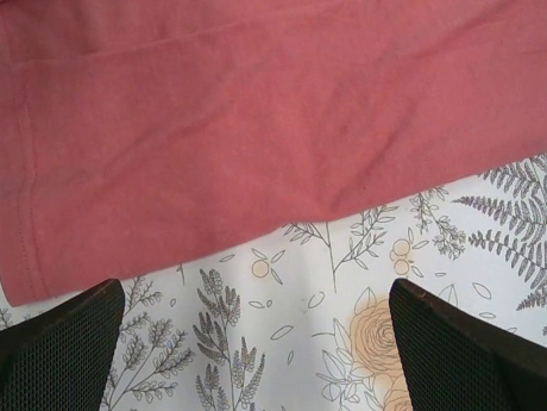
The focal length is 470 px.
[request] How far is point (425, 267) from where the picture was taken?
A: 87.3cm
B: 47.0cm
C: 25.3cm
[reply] C: 25.3cm
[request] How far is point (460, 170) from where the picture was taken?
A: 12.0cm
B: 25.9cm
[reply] B: 25.9cm
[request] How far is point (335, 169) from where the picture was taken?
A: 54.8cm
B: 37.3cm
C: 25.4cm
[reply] C: 25.4cm
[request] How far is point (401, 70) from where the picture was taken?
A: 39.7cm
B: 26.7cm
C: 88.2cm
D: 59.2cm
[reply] B: 26.7cm
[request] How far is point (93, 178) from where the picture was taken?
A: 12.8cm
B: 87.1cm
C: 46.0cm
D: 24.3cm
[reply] D: 24.3cm
